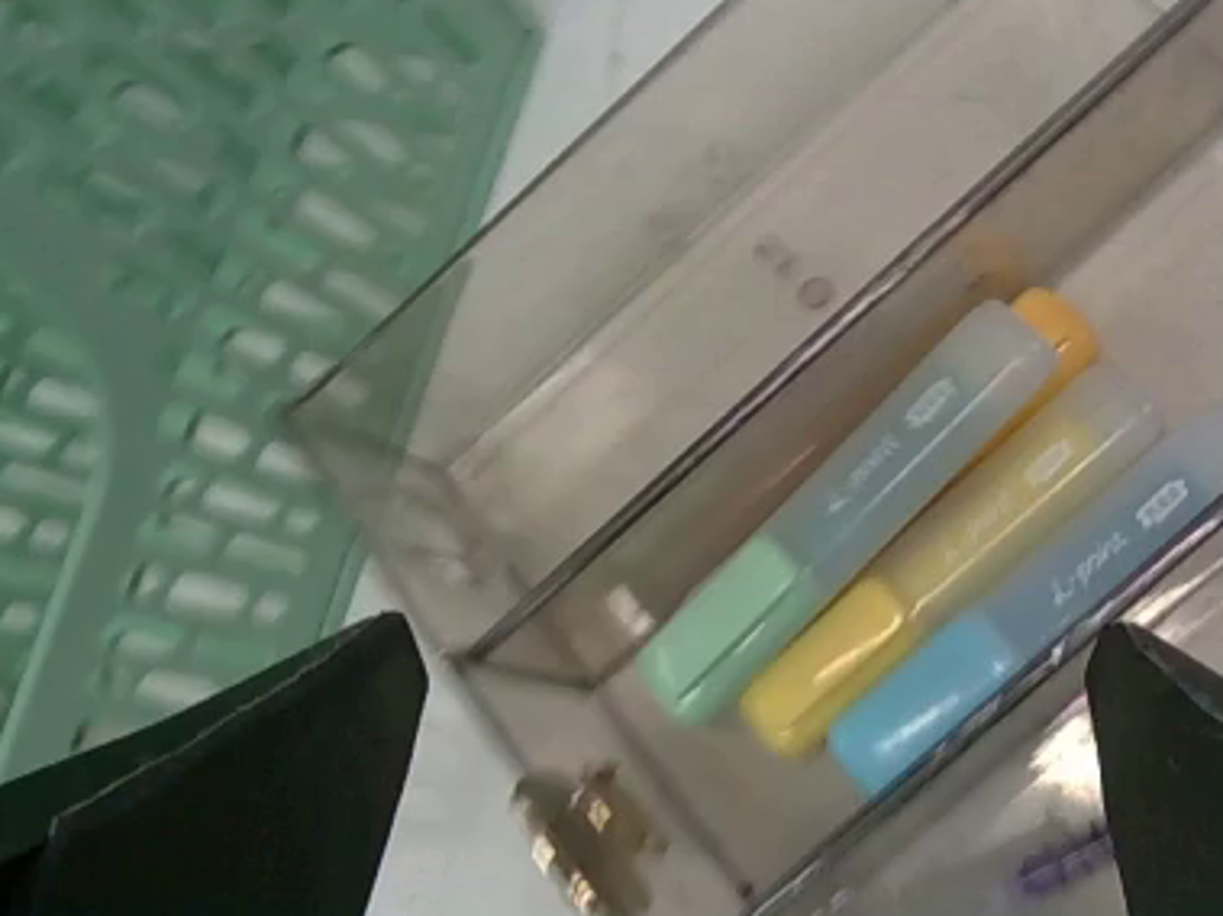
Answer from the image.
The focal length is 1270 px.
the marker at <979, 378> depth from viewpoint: 27.8 centimetres
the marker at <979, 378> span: 12.9 centimetres
